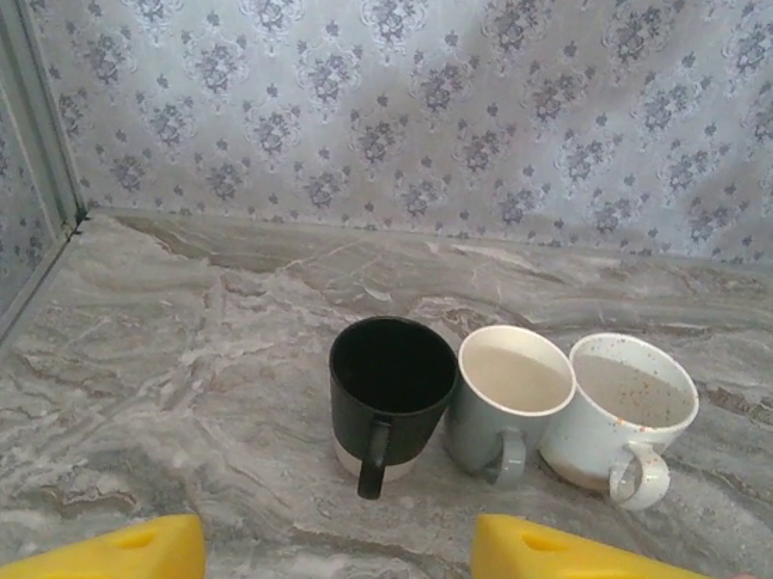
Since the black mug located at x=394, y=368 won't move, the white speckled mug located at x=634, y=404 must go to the left in the image to meet it.
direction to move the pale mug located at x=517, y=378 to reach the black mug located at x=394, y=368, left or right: left
